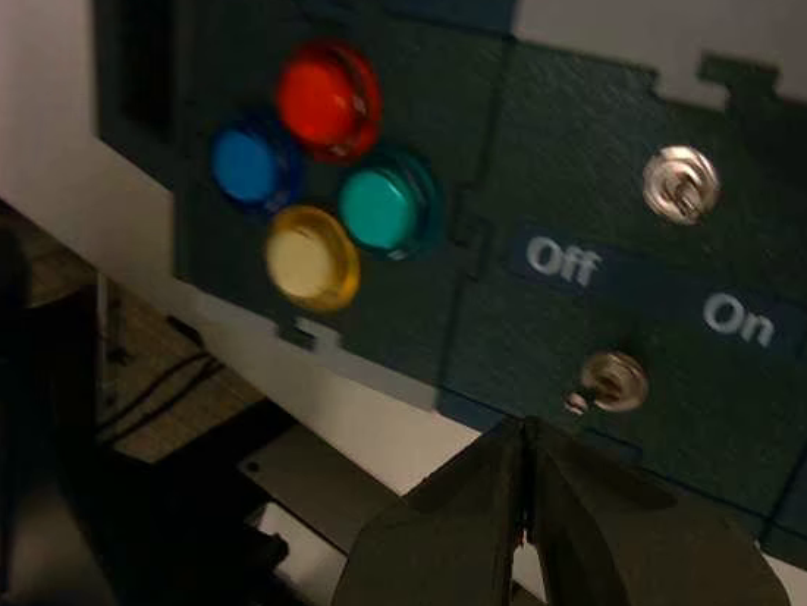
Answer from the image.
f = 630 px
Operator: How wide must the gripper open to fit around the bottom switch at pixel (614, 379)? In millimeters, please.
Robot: 19
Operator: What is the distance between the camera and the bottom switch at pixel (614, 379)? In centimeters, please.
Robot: 16.8
